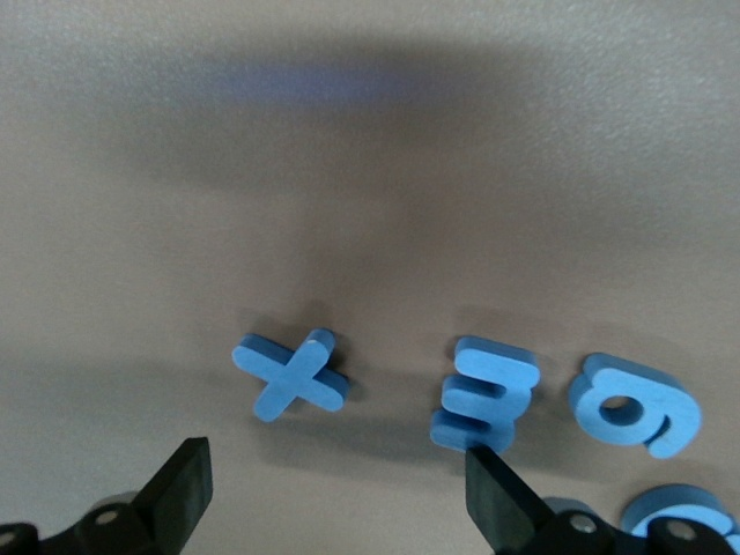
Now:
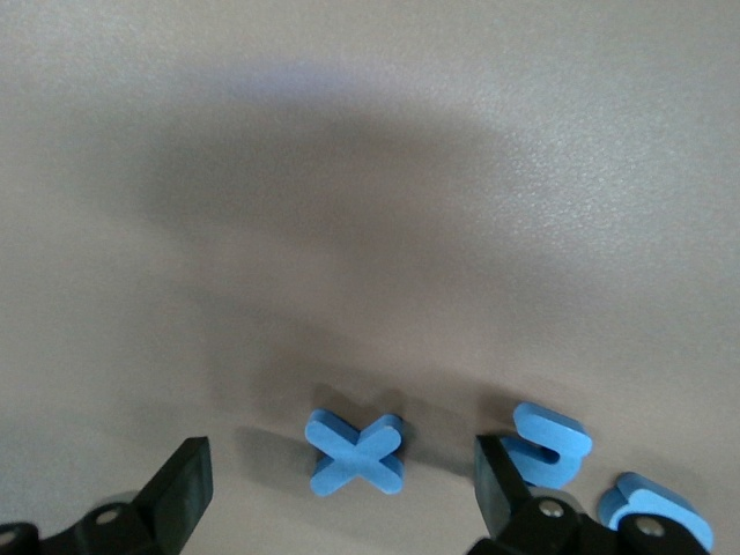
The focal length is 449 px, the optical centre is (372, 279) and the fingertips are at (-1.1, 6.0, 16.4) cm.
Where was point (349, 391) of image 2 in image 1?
[274, 310]
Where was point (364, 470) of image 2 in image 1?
[300, 389]
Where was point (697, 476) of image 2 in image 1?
[677, 345]
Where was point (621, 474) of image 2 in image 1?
[583, 358]
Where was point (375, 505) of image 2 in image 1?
[320, 421]
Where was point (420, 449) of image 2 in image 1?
[359, 361]
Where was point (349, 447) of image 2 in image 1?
[280, 368]
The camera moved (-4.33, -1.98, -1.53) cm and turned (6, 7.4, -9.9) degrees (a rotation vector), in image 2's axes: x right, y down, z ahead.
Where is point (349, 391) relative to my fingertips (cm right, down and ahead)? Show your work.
In image 1: (274, 310)
Lens distortion: small
With the camera's turn undone = (274, 310) rotated by (-6, -7.4, 9.9) degrees = (202, 336)
Disparity in x = 202 − 349 = -147 px
Pixels from centre = 202 − 372 = -170 px
Depth = (focal length × move right − pixels from centre × move ahead) ÷ disparity = (449 × (-4.33) − (-170) × (-1.53)) ÷ (-147) = (-1944.17 − 260.1) ÷ (-147) = -2204.27 ÷ (-147) = 15.0 cm
Right of the camera = (x − centre x) × depth ÷ focal length = (349 − 372) × 15.0 ÷ 449 = -0.8 cm
Down from the camera = (y − centre y) × depth ÷ focal length = (391 − 279) × 15.0 ÷ 449 = 3.7 cm
Offset = (right, down, depth) − fingertips = (-0.8, 3.7, 15.0) − (-1.1, 6.0, 16.4) = (0.3, -2.3, -1.4) cm
Between the fingers? no
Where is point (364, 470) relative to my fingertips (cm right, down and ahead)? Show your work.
In image 1: (300, 389)
Lens distortion: small
With the camera's turn undone = (300, 389) rotated by (-6, -7.4, 9.9) degrees = (212, 424)
Disparity in x = 212 − 364 = -152 px
Pixels from centre = 212 − 372 = -160 px
Depth = (focal length × move right − pixels from centre × move ahead) ÷ disparity = (449 × (-4.33) − (-160) × (-1.53)) ÷ (-152) = (-1944.17 − 244.8) ÷ (-152) = -2188.97 ÷ (-152) = 14.4 cm
Right of the camera = (x − centre x) × depth ÷ focal length = (364 − 372) × 14.4 ÷ 449 = -0.3 cm
Down from the camera = (y − centre y) × depth ÷ focal length = (470 − 279) × 14.4 ÷ 449 = 6.1 cm
Offset = (right, down, depth) − fingertips = (-0.3, 6.1, 14.4) − (-1.1, 6.0, 16.4) = (0.8, 0.1, -2.0) cm
Between the fingers? yes
